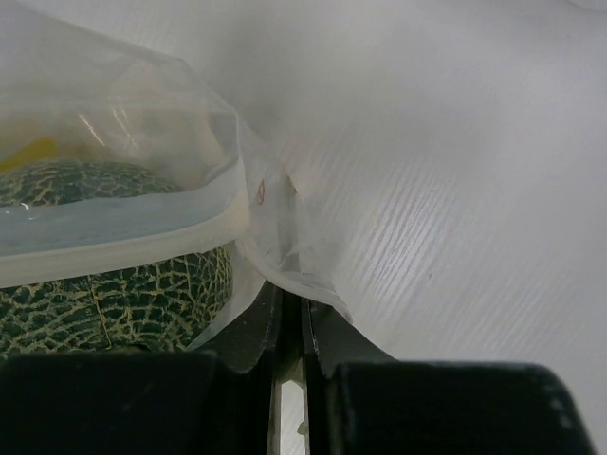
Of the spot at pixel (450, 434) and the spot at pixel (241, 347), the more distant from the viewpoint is the spot at pixel (241, 347).
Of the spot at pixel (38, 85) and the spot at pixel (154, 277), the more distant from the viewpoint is the spot at pixel (38, 85).
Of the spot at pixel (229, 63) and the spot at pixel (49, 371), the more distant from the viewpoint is the spot at pixel (229, 63).
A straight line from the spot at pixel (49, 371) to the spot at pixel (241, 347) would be 0.048 m long.
